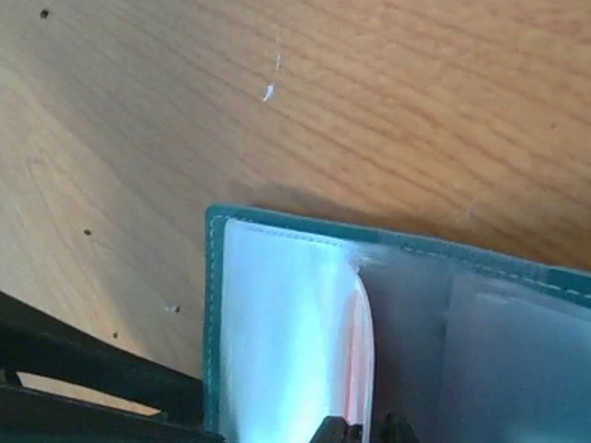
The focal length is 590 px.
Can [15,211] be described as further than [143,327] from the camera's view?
Yes

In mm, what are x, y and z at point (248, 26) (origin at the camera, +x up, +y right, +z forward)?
(51, -12, 156)

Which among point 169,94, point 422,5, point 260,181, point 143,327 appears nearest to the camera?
point 422,5

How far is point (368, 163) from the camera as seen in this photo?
0.407ft

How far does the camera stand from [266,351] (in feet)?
0.474

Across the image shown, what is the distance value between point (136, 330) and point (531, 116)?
16.6cm

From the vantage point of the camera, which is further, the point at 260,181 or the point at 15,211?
the point at 15,211

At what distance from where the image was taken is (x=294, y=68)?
142mm

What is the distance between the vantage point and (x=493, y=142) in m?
0.100

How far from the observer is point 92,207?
244 mm

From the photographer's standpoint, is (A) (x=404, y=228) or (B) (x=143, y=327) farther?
(B) (x=143, y=327)

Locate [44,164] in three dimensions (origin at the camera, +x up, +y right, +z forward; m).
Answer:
(0.026, -0.115, 0.288)

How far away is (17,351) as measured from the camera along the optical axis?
0.159 m

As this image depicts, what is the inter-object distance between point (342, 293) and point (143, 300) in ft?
0.355

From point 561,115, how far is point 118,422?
113 mm

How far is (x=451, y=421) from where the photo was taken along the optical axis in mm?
104

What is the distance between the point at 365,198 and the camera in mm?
125

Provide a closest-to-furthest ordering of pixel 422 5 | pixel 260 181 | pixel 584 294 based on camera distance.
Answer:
1. pixel 584 294
2. pixel 422 5
3. pixel 260 181

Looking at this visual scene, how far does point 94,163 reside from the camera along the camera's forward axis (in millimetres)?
240

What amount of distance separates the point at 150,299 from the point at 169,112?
6.4 cm

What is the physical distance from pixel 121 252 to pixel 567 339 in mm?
174

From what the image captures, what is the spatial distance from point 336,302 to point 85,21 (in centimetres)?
17.5

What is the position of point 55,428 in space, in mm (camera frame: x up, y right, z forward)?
(-43, -50, 127)
